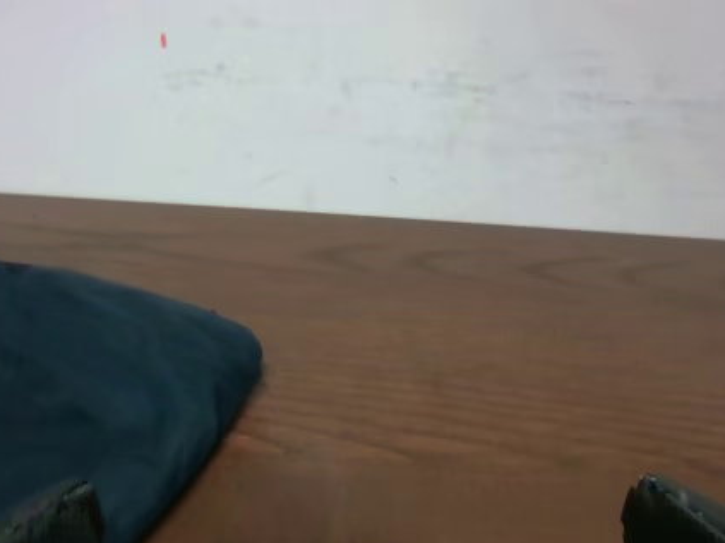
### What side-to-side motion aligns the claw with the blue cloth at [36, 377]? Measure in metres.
0.180 metres to the left

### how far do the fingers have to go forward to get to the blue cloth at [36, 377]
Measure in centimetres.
18.4 centimetres

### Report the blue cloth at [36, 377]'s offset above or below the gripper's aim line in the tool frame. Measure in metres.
0.095 metres down

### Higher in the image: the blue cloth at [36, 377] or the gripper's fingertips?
the blue cloth at [36, 377]

